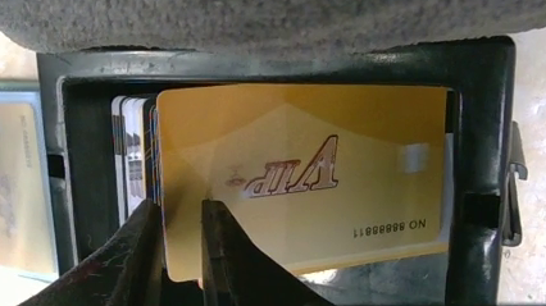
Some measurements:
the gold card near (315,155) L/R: right
